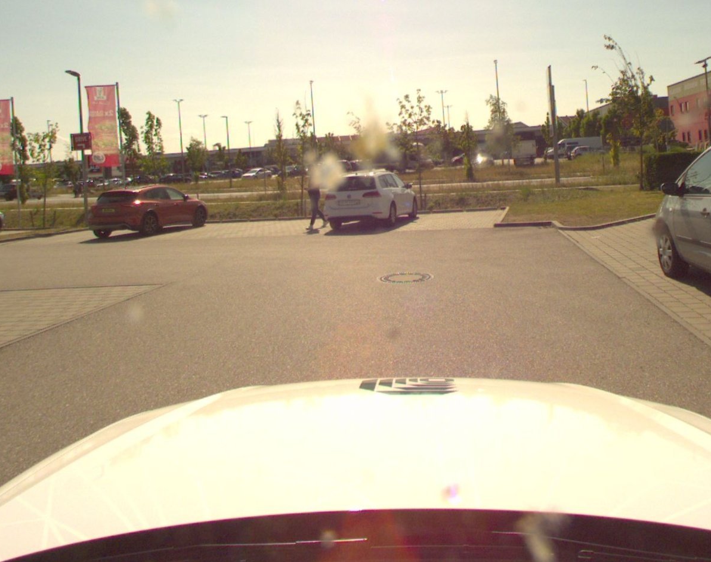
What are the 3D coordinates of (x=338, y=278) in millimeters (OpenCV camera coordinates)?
(-215, -63, 8100)

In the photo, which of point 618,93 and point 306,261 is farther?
point 618,93

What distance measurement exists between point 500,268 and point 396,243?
3.31 metres

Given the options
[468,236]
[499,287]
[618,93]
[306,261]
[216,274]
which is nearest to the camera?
[499,287]

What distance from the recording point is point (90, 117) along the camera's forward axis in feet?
92.4

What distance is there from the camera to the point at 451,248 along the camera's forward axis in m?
10.3

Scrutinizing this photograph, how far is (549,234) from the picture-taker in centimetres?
1124

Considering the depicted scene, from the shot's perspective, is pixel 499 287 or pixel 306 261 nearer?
pixel 499 287

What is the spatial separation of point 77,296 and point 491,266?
5626 millimetres

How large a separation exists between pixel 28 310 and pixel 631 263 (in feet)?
25.4

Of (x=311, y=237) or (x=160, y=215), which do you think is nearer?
(x=311, y=237)

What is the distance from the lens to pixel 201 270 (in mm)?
9467

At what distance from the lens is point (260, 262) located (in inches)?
392

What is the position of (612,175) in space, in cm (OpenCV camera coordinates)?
(1606, -637, 3451)

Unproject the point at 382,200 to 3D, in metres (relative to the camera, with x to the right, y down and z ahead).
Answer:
(0.69, -2.00, 14.55)

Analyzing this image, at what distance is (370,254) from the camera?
398 inches

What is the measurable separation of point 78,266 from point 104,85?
795 inches

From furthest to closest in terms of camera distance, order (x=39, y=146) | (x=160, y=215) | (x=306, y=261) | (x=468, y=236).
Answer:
(x=39, y=146), (x=160, y=215), (x=468, y=236), (x=306, y=261)

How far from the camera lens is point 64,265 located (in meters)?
11.6

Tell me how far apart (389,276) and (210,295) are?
2.31 m

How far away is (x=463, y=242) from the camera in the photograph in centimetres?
1097

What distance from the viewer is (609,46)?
20168mm

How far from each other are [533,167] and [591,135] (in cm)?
2464
